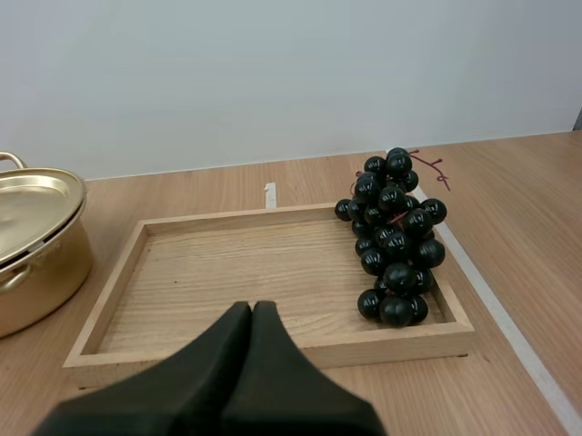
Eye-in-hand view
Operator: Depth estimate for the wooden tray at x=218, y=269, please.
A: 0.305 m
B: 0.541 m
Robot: A
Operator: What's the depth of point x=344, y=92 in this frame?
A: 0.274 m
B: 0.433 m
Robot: B
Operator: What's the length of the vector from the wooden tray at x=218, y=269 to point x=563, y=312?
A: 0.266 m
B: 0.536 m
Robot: A
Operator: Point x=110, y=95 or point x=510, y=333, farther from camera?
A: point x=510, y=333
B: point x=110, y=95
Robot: B
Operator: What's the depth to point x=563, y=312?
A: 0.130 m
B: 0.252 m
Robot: B
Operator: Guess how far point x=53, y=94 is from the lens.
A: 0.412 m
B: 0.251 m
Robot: A
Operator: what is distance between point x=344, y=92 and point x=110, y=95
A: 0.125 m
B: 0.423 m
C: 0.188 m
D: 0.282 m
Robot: D
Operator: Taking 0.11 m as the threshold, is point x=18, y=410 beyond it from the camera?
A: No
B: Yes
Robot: B
